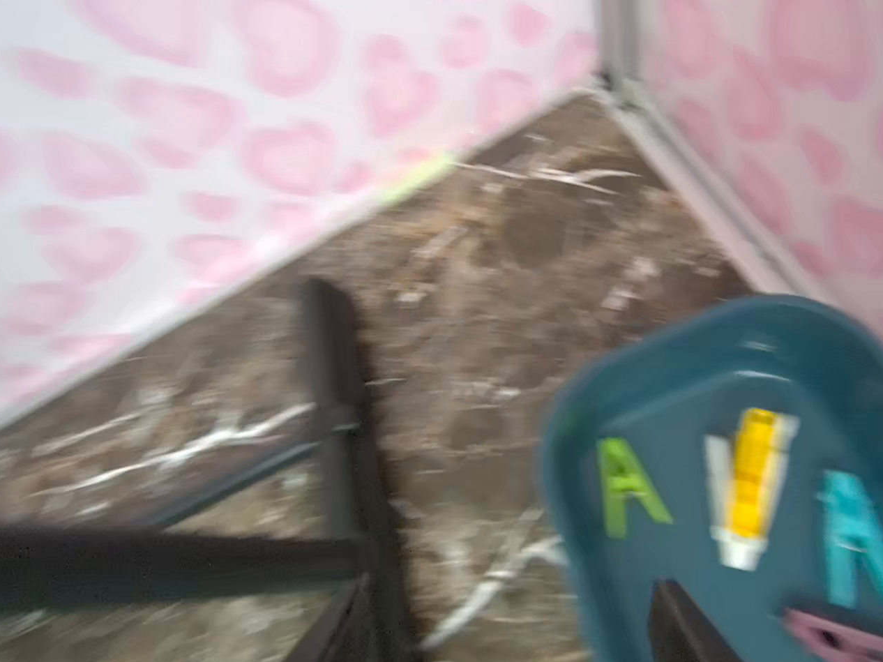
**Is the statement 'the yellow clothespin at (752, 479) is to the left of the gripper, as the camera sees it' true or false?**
false

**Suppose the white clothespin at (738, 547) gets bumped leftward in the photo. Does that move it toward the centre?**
yes

